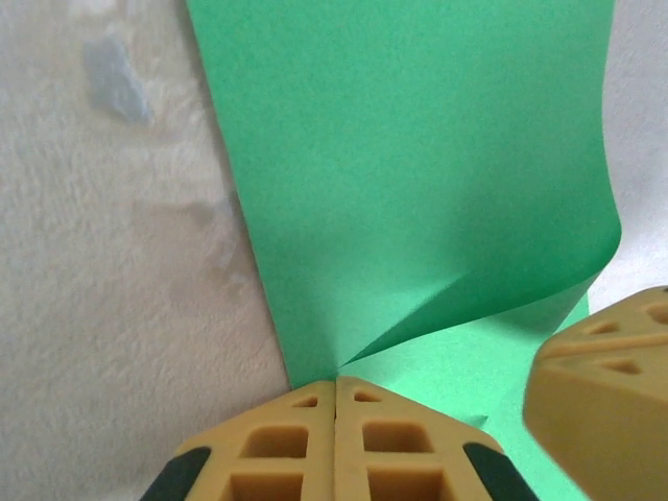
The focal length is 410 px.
What's the camera depth reading for the surface at column 601, row 237?
Answer:
12.5 cm
Please identify which of the surface at column 646, row 78 and the surface at column 325, row 80 is nearest the camera.
Answer:
The surface at column 325, row 80
Along the viewing direction, how far away is the surface at column 313, row 429?
Answer:
6.9 cm
how far is it the surface at column 313, row 429 to the surface at column 496, row 247
Answer:
6.5 cm
Okay, how far behind the surface at column 87, row 477 does the surface at column 496, row 247 sit?
Answer:
3.2 cm
